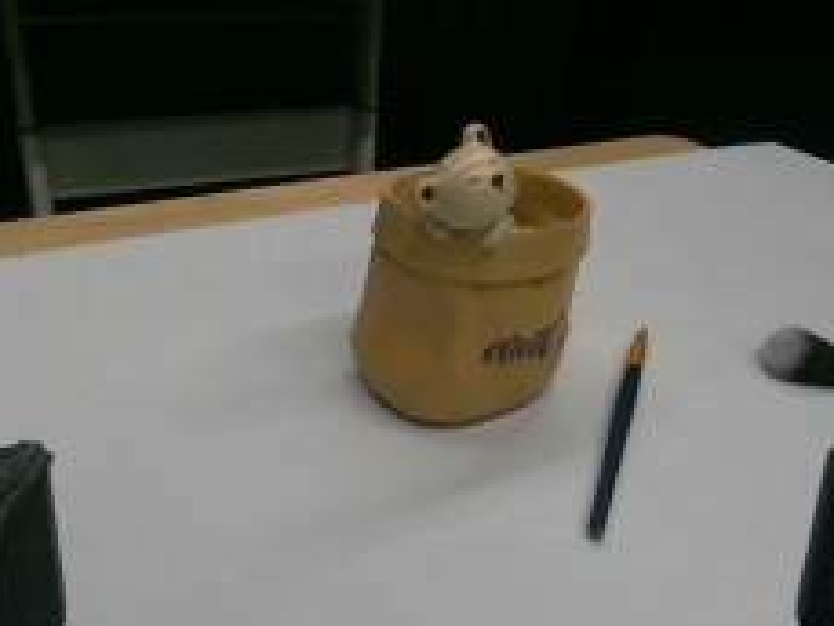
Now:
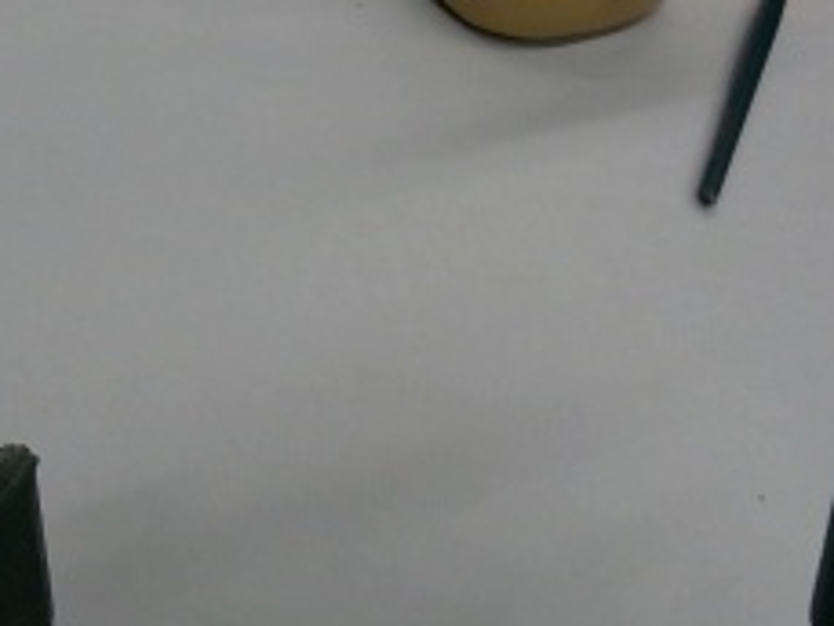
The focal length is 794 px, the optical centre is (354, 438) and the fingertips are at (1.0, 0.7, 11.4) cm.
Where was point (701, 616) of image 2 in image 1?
out of view
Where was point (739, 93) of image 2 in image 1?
[612, 447]
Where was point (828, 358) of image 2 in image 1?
out of view
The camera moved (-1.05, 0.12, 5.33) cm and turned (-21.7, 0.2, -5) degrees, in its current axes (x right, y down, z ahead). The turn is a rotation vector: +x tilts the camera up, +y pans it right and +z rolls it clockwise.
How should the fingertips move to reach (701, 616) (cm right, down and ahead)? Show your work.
Same point in image 1: out of view, so can't triangulate
Depth by eye ~ 13.8 cm
Right of the camera = (x - centre x) * depth / focal length = (701 - 354) * 13.8 / 794 = 6.0 cm
Down from the camera = (y - centre y) * depth / focal length = (616 - 438) * 13.8 / 794 = 3.1 cm
From the fingertips = (right, down, depth) - fingertips = (6.0, 3.1, 13.8) - (1.0, 0.7, 11.4) = (5.0, 2.4, 2.4) cm
Between the fingers? no
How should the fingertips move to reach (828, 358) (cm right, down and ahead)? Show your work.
Same point in image 1: out of view, so can't triangulate
Depth by eye ~ 17.5 cm
Right of the camera = (x - centre x) * depth / focal length = (828 - 354) * 17.5 / 794 = 10.4 cm
Down from the camera = (y - centre y) * depth / focal length = (358 - 438) * 17.5 / 794 = -1.8 cm
From the fingertips = (right, down, depth) - fingertips = (10.4, -1.8, 17.5) - (1.0, 0.7, 11.4) = (9.4, -2.5, 6.1) cm
Between the fingers? no
